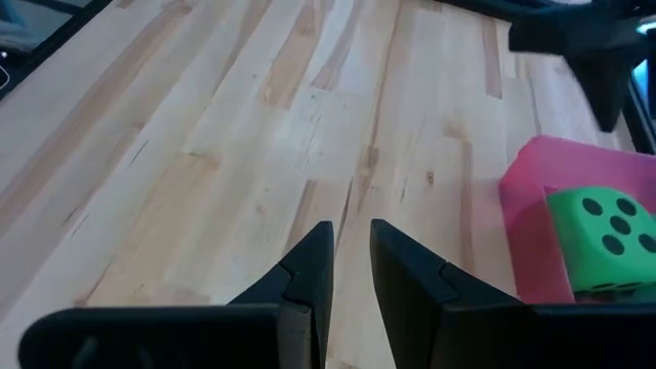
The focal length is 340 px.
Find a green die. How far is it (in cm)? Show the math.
Pixel: (602, 220)
Opposite edges: (594, 186), (621, 289)
Size in pixels = √((621 − 594)² + (289 − 186)²) = 106 px
True size ≈ 8.4 cm
Distance = focal length × true size / size in pixels = 340 × 8.4 / 106 = 26.9 cm
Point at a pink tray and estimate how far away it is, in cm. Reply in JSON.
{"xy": [559, 164], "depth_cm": 34.9}
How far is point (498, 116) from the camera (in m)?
0.43
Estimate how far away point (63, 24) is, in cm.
39.9
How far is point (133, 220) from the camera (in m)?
0.29
